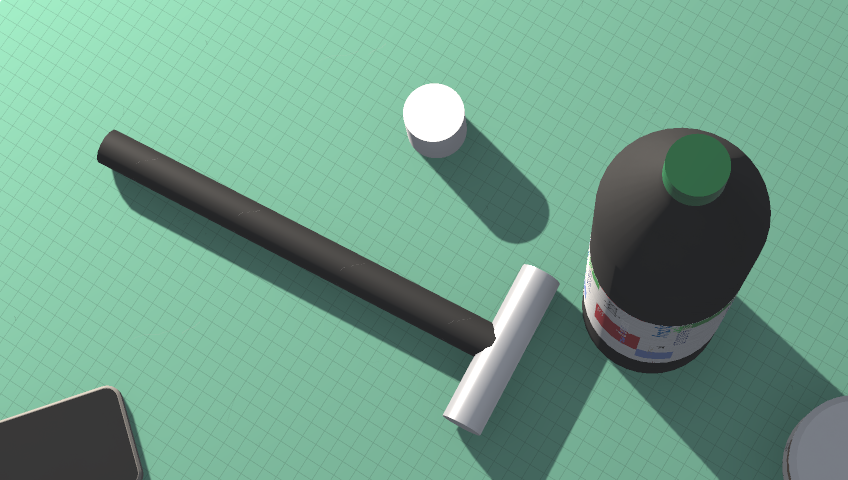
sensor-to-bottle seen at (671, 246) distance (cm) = 76.1
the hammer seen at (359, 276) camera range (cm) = 101.3
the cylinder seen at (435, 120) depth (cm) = 102.5
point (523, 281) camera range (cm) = 100.6
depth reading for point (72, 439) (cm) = 101.7
